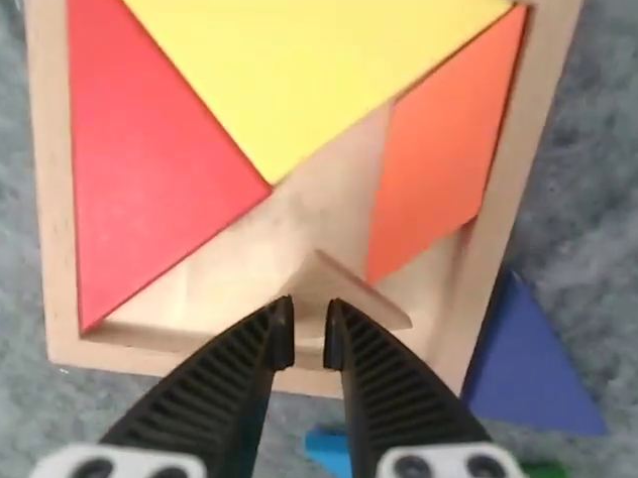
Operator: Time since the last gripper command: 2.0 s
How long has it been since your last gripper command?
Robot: 2.0 seconds
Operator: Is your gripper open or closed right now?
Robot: The gripper is partly open, with a gap between its two fingertips.
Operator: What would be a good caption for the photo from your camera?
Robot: A robot gripper reaches over a colourful shape puzzle in a wooden tray.
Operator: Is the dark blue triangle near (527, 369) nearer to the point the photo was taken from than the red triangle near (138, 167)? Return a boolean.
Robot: False
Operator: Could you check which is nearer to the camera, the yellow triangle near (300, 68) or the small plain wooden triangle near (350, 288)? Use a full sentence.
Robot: From the camera's viewpoint, the closer of the yellow triangle near (300, 68) and the small plain wooden triangle near (350, 288) is the yellow triangle.
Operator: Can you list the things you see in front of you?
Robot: I see a wooden tray, several colourful flat puzzle pieces, a plain wooden piece, a grey speckled surface and black gripper fingers.
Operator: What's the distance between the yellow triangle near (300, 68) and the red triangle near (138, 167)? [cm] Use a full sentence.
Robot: The Euclidean distance from the yellow triangle near (300, 68) to the red triangle near (138, 167) measures 4.7 cm.
